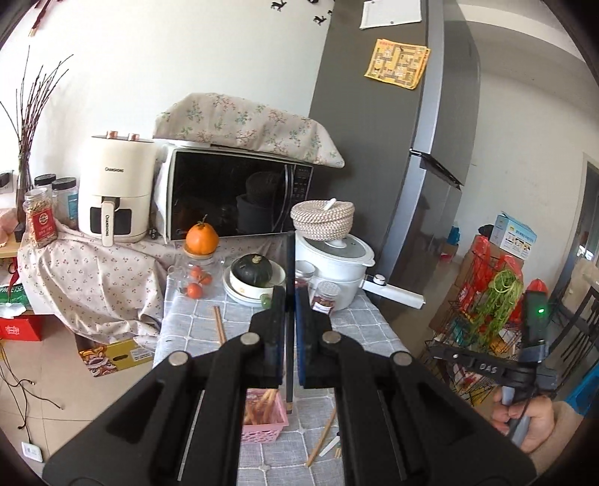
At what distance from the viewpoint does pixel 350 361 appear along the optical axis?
65 mm

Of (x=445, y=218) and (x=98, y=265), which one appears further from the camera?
(x=445, y=218)

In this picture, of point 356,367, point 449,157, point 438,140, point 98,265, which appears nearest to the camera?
point 356,367

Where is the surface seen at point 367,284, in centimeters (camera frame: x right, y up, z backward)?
(22.4, -14.1, -62.7)

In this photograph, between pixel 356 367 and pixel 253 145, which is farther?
pixel 253 145

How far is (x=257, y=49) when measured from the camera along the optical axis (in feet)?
2.36

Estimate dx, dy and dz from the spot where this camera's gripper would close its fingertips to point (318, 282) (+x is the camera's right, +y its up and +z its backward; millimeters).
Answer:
(73, -83, -440)

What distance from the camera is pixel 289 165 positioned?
0.69m

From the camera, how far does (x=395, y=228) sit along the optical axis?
0.71 m

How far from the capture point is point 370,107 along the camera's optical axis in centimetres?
73.1

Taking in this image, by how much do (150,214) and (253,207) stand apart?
32.3 cm

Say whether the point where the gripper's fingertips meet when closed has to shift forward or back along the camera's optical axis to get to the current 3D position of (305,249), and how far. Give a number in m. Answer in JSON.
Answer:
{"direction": "forward", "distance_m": 0.455}

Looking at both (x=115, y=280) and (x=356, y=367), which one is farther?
(x=115, y=280)

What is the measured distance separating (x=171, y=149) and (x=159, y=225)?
23.1 cm

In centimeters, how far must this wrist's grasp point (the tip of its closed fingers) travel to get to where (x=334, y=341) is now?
5.8

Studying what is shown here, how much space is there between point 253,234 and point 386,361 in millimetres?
678

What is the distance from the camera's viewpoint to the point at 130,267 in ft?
1.66

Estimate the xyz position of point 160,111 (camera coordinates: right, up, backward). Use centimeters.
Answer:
(-46.0, 44.3, -64.0)

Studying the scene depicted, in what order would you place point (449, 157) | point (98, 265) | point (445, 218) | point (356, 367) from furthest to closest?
point (445, 218)
point (449, 157)
point (98, 265)
point (356, 367)

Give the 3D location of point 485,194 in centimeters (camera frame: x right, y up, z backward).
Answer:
(233.8, 49.0, -196.3)

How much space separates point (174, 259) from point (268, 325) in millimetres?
611

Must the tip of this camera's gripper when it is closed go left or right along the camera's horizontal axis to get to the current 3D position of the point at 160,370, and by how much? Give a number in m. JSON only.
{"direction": "left", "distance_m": 0.041}

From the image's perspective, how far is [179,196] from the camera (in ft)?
1.74

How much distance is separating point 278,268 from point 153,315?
16.36 inches

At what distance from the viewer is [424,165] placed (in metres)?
0.61

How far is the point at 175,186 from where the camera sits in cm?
51.3

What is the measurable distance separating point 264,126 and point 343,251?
398 mm
